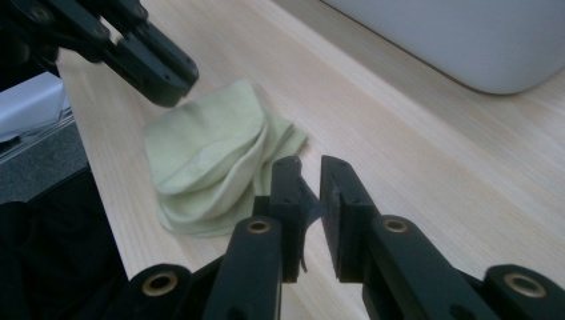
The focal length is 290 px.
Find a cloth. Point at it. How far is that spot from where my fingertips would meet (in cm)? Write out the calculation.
Where the fingertips would meet: pixel (304, 176), depth ≈ 11.2 cm
Cloth: pixel (220, 130), depth ≈ 20.3 cm
Forward = object depth − fingertip depth = 20.3 − 11.2 = 9.1 cm
Right of the fingertips ≈ -5.2 cm
Down from the fingertips ≈ -2.7 cm
Total distance = √(forward² + right² + down²) = √(9.1² + (-5.2)² + (-2.7)²) = 10.8 cm
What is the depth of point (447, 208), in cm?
15.6
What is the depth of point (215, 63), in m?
0.25
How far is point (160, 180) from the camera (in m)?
0.18
